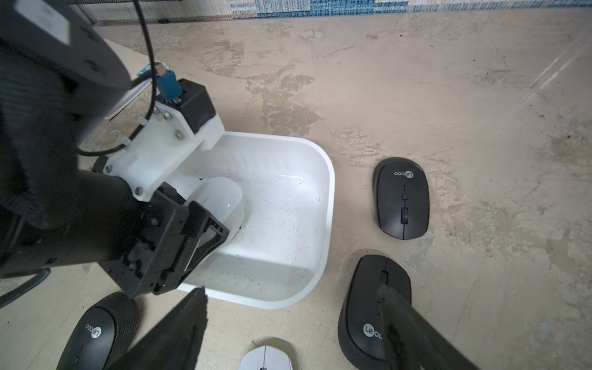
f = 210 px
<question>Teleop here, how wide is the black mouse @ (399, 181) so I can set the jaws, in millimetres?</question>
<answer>60</answer>
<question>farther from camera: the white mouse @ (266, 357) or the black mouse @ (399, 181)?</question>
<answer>black mouse</answer>
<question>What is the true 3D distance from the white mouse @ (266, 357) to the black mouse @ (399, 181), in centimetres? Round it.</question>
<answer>23</answer>
